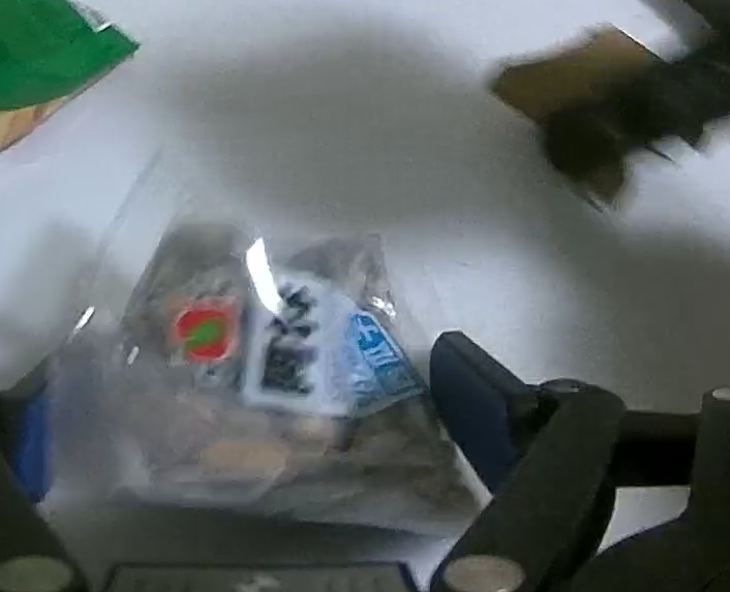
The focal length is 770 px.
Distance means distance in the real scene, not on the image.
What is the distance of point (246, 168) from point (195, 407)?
112 mm

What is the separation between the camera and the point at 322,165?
0.225 meters

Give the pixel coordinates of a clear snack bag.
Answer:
(280, 361)

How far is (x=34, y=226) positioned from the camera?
0.647 ft

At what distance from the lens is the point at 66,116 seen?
229mm

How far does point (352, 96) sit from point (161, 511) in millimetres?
155

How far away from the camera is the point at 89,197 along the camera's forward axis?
20.6 centimetres

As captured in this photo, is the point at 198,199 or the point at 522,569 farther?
the point at 198,199

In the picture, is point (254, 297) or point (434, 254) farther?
point (434, 254)

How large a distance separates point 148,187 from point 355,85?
84 millimetres

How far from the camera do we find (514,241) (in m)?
0.213

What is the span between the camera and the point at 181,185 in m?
0.214

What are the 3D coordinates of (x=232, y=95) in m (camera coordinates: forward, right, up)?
(0.245, -0.043, 0.066)

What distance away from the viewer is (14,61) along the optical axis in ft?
0.621

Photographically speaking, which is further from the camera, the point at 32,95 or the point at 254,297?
the point at 32,95

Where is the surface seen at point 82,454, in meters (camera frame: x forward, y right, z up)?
(0.152, -0.058, -0.035)

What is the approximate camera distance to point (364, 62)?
26.4 cm

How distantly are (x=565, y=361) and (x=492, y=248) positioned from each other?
0.040 m
